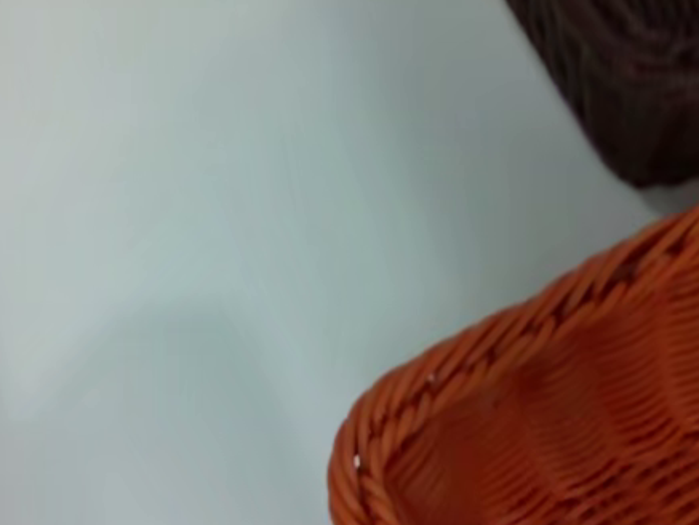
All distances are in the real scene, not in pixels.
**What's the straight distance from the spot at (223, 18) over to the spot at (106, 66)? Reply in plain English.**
Best guess: 0.054 metres.

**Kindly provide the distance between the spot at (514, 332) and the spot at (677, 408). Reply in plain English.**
The distance is about 0.081 metres.

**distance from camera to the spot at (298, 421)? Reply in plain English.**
Roughly 0.334 metres.

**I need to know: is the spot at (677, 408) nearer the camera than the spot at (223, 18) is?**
Yes

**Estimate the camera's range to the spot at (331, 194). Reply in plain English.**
Close to 0.376 metres.

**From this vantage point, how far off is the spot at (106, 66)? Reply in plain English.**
The camera is 0.412 metres from the spot at (106, 66).

